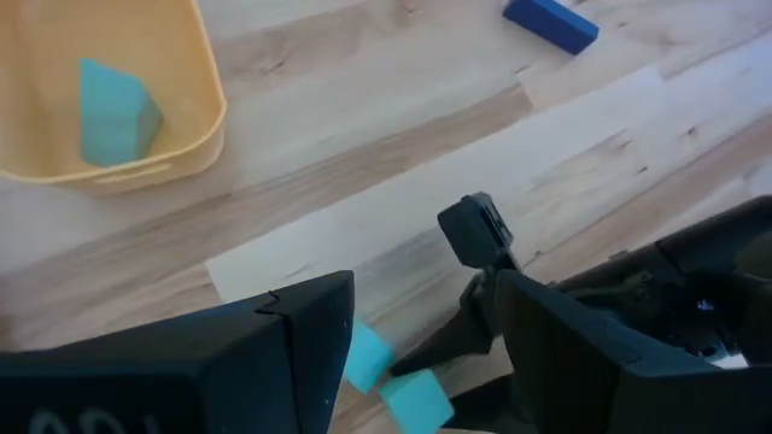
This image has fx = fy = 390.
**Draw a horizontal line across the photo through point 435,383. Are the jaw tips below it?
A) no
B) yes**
A

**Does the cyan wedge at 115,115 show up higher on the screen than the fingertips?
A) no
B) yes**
B

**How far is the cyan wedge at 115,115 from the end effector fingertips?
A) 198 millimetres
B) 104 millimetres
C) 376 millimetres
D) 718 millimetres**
A

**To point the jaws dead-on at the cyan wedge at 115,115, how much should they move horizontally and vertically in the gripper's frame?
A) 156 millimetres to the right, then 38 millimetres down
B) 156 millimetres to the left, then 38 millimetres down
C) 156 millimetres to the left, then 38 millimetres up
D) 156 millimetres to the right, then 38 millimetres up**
C

